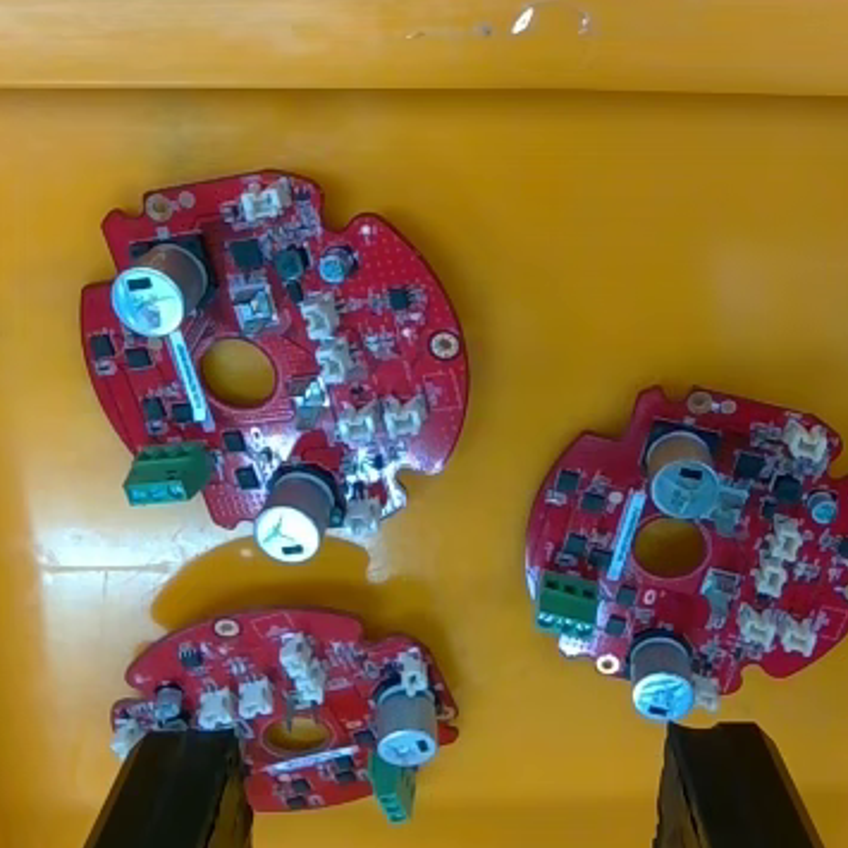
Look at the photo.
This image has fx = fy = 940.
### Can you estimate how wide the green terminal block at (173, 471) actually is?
19 mm

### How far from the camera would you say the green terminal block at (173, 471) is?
Close to 221 mm.

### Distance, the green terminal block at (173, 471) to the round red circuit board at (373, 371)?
That's roughly 54 mm.

